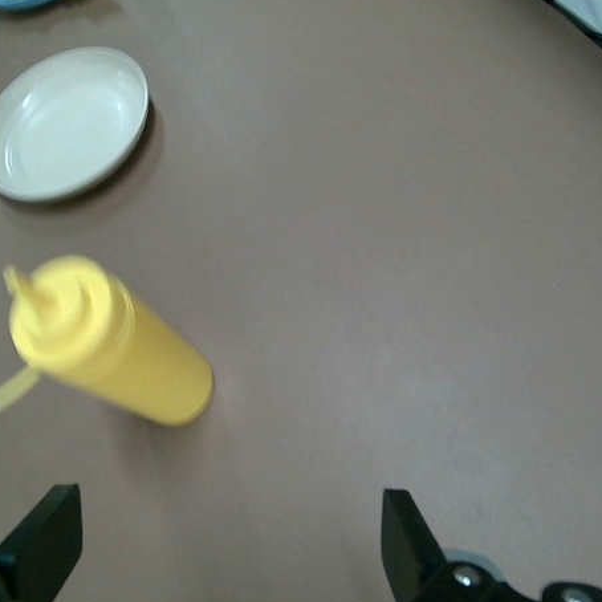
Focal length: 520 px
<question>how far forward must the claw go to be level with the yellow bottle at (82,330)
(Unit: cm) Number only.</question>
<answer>10.8</answer>
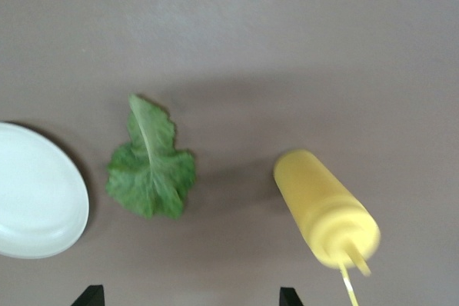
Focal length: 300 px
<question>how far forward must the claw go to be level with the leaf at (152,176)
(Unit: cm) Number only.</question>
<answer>23.8</answer>
